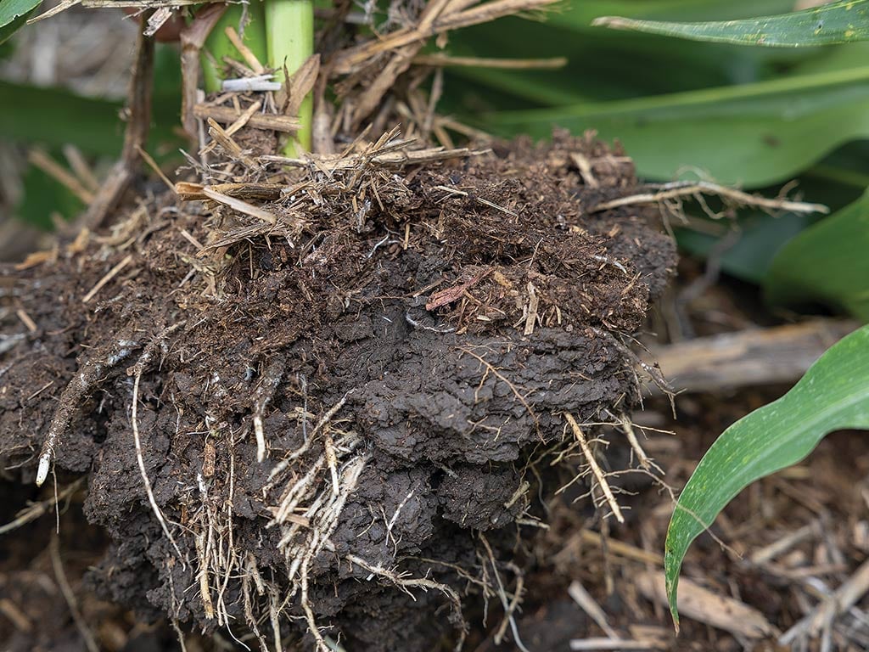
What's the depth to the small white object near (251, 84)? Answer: about 44.3cm
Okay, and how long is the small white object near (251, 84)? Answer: about 2.3cm
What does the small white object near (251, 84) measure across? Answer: about 0.5cm
